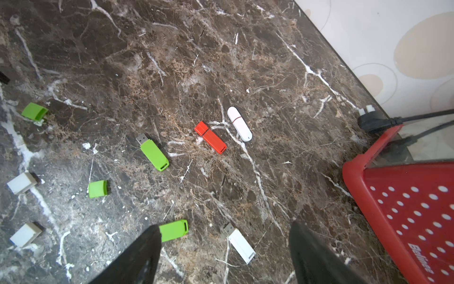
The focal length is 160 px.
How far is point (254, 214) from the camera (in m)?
0.240
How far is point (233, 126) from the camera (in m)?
0.265
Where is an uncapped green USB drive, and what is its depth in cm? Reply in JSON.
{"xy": [155, 153], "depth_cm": 21.9}
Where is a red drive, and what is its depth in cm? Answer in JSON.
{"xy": [210, 137], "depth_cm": 24.3}
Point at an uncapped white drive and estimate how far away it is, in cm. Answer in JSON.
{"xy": [239, 243], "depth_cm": 21.9}
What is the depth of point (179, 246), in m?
0.208
